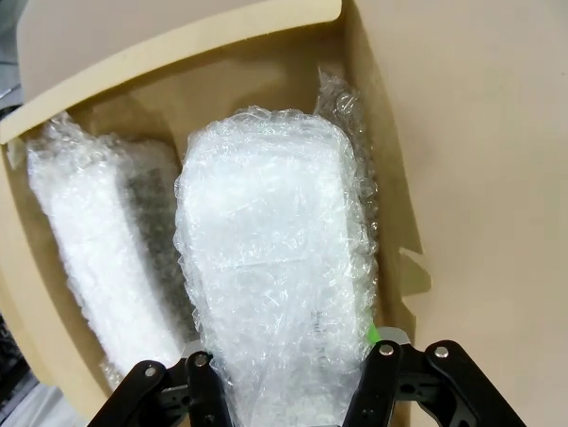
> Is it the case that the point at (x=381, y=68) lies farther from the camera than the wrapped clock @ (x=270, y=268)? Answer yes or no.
yes
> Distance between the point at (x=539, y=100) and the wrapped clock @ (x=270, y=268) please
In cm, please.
approximately 21.0 cm
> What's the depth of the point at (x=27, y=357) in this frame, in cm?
approximately 26.4 cm
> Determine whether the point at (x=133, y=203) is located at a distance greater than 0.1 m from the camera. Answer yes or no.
yes
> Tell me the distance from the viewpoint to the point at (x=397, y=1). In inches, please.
approximately 6.7 in
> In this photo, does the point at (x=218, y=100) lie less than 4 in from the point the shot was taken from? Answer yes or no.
no
